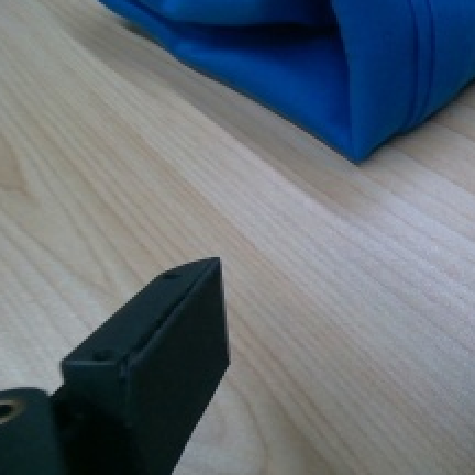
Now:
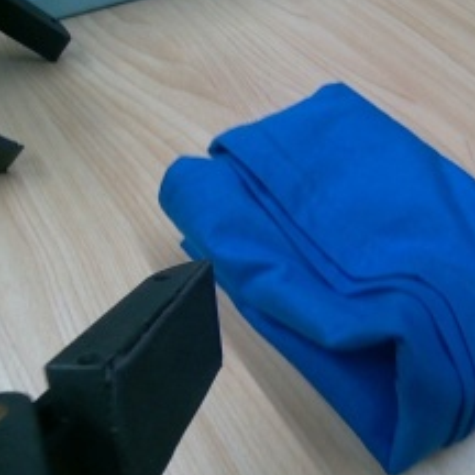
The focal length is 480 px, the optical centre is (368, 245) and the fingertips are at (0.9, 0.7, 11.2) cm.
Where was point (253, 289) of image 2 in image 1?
out of view
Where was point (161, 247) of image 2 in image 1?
[82, 20]
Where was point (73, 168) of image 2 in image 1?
out of view
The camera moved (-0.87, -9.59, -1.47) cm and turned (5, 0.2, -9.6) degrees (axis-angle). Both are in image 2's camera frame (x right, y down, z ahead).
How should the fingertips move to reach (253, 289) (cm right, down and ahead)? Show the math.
Match in image 1: out of view, so can't triangulate
Depth by eye: about 18.0 cm
Right of the camera = (x - centre x) * depth / focal length = (253 - 368) * 18.0 / 480 = -4.3 cm
Down from the camera = (y - centre y) * depth / focal length = (289 - 245) * 18.0 / 480 = 1.6 cm
Offset = (right, down, depth) - fingertips = (-4.3, 1.6, 18.0) - (0.9, 0.7, 11.2) = (-5.2, 0.9, 6.8) cm
If I closed now, would that point be between the fingertips? no
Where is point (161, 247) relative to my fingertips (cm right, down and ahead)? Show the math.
Match in image 1: (82, 20)
Lens distortion: small
Corrected for the turn = (82, 20) rotated by (-5, -0.2, 9.6) degrees = (128, 26)
Shift in y = 26 - 247 = -221 px
Pixels from centre = 26 - 245 = -219 px
Depth = (focal length * move down - pixels from centre * move ahead) / shift = (480 * (-9.59) - (-219) * (-1.47)) / (-221) = (-4603.2 - 321.93) / (-221) = -4925.13 / (-221) = 22.3 cm
Right of the camera = (x - centre x) * depth / focal length = (161 - 368) * 22.3 / 480 = -9.6 cm
Down from the camera = (y - centre y) * depth / focal length = (247 - 245) * 22.3 / 480 = 0.1 cm
Offset = (right, down, depth) - fingertips = (-9.6, 0.1, 22.3) - (0.9, 0.7, 11.2) = (-10.5, -0.6, 11.1) cm
If I closed now, would that point be between the fingertips? no
